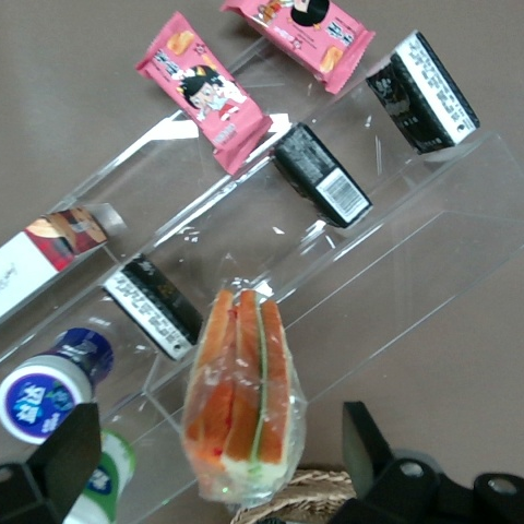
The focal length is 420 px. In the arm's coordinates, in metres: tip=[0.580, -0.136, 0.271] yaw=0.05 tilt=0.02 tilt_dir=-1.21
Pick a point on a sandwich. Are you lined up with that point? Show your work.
Sandwich: at (243, 408)
Where the gripper would land: (233, 341)
Gap right in the image ≈ 0.006 m
Gap up in the image ≈ -0.020 m
Image right, in the arm's axes = (cos(yaw), sin(yaw)) = (cos(0.05), sin(0.05)) = (0.999, 0.050)
Image up, in the arm's axes = (-sin(yaw), cos(yaw)) = (-0.050, 0.999)
Move = gap right * image right + gap up * image up = 0.006 * (0.999, 0.050) + (-0.020) * (-0.050, 0.999) = (0.007, -0.020) m
Goal = tip + move = (0.580, -0.136) + (0.007, -0.020) = (0.587, -0.156) m
Distance to move = sqrt(0.007^2 + (-0.020)^2) = 0.021 m
Lined up (within 0.02 m)? 0.021 >= 0.02, so no
